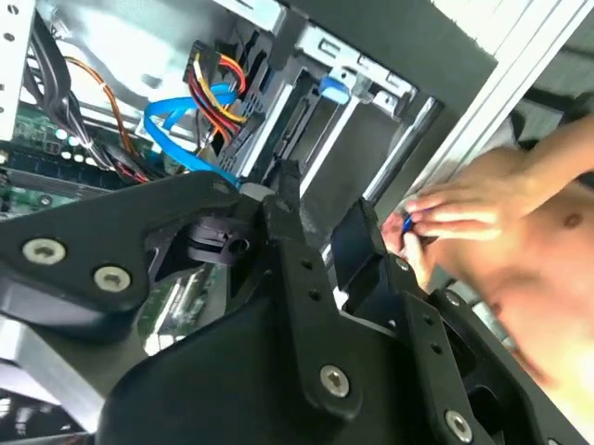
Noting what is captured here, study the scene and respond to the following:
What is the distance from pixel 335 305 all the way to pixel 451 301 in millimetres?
52

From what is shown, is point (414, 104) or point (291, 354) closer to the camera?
point (291, 354)

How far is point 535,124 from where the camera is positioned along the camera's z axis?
101.3cm

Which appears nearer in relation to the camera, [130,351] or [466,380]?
[130,351]

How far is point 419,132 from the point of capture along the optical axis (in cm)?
22.9

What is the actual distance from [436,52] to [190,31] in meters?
0.203

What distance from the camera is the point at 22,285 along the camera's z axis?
0.058 meters

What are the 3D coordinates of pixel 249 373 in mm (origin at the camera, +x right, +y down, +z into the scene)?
(-8, 27, 65)

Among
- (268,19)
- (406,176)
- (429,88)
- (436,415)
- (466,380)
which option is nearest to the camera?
(436,415)

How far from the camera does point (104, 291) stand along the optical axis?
6.2 cm

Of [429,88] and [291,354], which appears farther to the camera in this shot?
[429,88]

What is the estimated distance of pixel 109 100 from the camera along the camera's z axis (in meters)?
0.286

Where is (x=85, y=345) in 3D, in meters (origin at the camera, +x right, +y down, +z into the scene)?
(-0.036, 0.022, 0.063)

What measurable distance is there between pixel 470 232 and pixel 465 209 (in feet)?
0.111

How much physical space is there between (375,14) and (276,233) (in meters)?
0.129

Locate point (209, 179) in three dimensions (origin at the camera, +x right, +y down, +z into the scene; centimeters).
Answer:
(-2.6, -1.2, 11.1)

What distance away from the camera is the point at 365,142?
273 millimetres

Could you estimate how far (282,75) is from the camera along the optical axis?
0.213 metres

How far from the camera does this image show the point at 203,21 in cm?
29.8

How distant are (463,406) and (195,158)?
15.7 centimetres

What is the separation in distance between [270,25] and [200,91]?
0.047m

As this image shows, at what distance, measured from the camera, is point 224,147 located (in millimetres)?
268

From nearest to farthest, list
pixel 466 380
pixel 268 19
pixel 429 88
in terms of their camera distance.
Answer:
1. pixel 466 380
2. pixel 268 19
3. pixel 429 88
